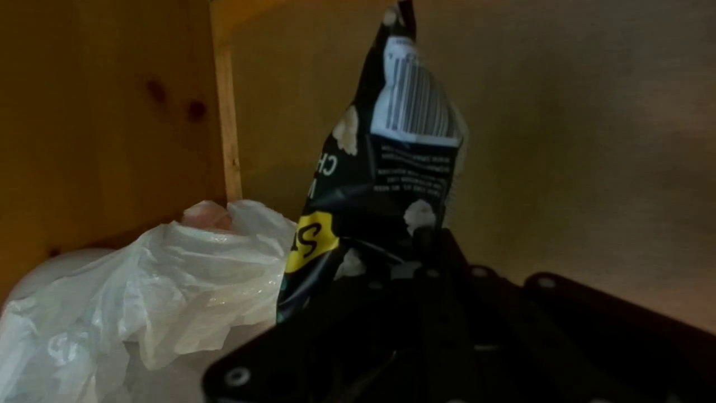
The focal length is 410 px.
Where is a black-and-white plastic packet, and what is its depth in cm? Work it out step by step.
Location: (378, 191)
Opposite edges: (321, 153), (448, 194)
Span in the image = √((448 − 321)² + (194 − 153)²) = 133 px
Real span ≈ 4.7 cm
Depth = focal length × real span ÷ span in the image = 410 × 4.7 ÷ 133 = 14.5 cm
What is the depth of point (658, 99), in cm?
25.0
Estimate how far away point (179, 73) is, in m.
0.519
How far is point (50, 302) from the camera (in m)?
0.232
